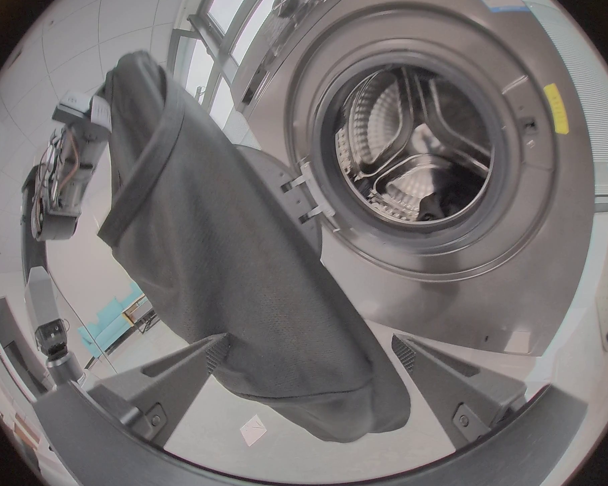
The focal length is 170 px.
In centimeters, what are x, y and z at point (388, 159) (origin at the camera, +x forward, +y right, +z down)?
(48.4, 26.5, -26.4)

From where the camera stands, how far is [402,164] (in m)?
0.461

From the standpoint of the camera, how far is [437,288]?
0.278 m

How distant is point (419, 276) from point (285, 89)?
44.6 centimetres

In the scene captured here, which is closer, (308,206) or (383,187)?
(308,206)

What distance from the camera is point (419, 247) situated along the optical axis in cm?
27.3

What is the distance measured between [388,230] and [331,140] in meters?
0.217

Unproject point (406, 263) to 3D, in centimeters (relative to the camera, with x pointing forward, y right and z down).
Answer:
(31.5, 20.4, 4.1)

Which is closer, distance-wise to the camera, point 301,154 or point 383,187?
point 301,154

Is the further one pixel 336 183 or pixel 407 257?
pixel 336 183

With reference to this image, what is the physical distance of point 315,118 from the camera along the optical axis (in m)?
0.270

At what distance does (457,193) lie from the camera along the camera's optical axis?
341mm

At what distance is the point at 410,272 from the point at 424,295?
6.4cm

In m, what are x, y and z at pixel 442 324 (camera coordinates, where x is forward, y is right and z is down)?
(0.306, 0.315, 0.183)

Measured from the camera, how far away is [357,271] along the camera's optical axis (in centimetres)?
43.2

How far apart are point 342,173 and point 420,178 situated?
0.896 ft

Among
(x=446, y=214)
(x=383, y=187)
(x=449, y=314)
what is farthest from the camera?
(x=383, y=187)

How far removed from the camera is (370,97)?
1.376 feet

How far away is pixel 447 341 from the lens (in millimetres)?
315

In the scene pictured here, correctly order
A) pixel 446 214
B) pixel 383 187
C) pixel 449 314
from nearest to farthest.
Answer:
pixel 449 314
pixel 446 214
pixel 383 187

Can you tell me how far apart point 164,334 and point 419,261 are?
7.526 feet

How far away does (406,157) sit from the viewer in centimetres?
43.9

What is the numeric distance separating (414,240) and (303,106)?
319 millimetres
